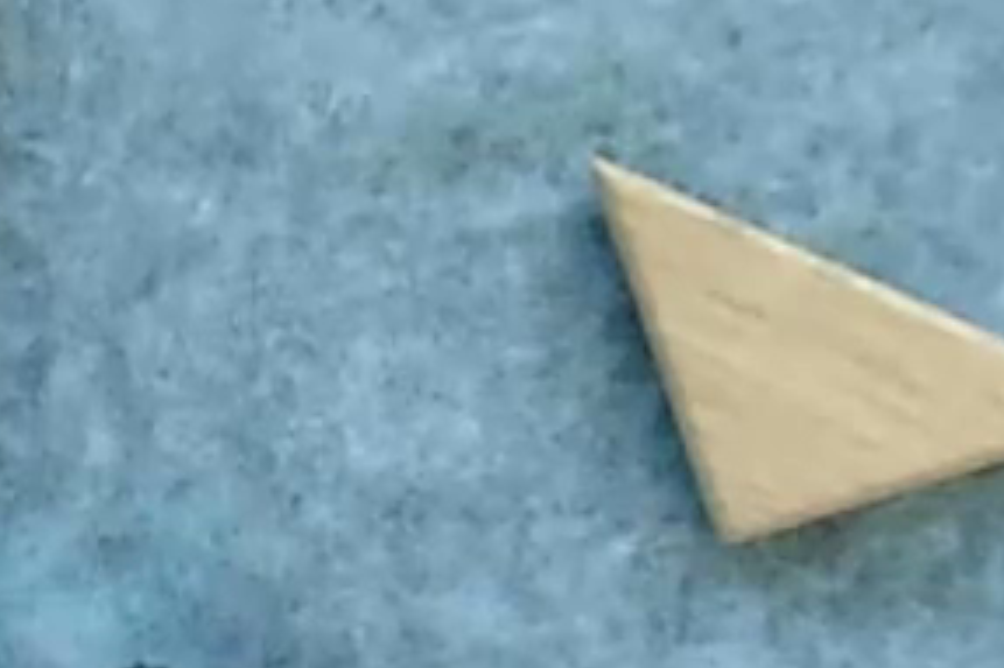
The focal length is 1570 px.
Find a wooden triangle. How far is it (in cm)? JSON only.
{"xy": [834, 379], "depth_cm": 12.6}
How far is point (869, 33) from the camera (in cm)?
13.7
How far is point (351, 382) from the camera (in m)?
0.14
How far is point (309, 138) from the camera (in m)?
0.14
